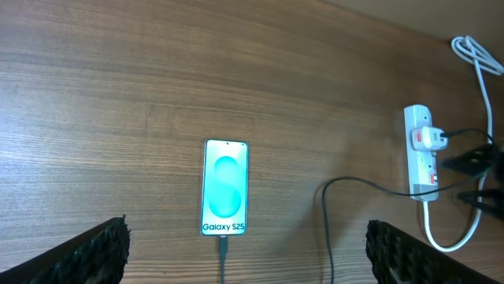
Is the phone less than 20 inches from where the fingers end?
1) No 2) Yes
2
